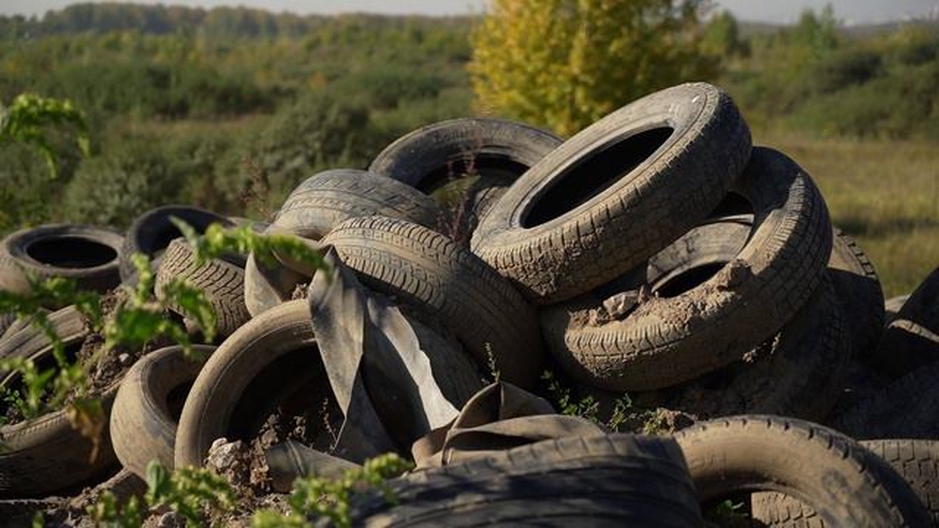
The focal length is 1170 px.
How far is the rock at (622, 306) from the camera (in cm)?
596.5
